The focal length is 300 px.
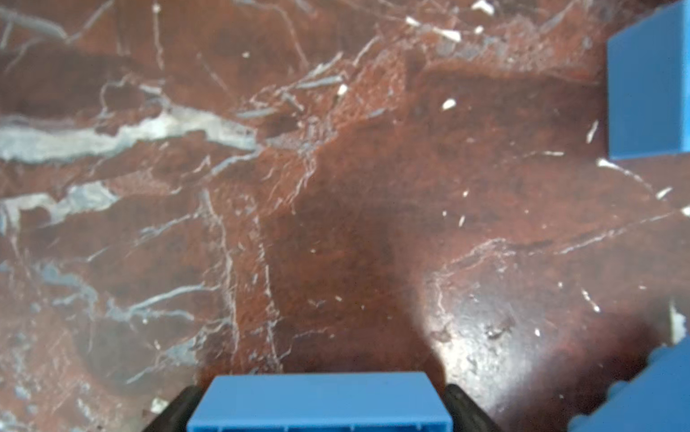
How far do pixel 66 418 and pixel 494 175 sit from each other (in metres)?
0.154

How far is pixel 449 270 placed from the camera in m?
0.095

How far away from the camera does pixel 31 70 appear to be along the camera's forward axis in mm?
81

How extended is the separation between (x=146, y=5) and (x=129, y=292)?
7.8cm

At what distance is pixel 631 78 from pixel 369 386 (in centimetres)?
10.3

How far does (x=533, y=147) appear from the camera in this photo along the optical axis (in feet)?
0.308

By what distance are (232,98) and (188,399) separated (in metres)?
0.082

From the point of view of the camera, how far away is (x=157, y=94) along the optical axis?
0.277ft

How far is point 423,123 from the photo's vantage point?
9.1 cm

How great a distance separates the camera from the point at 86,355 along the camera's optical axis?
8.8 centimetres

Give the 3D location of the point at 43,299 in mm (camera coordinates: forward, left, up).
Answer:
(86, 94, -24)

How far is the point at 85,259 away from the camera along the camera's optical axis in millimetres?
86

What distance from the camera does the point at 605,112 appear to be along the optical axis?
0.311ft

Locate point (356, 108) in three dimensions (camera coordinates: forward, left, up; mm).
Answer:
(89, -3, 29)

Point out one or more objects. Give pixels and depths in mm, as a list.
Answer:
- blue lego (318, 429): 75 mm
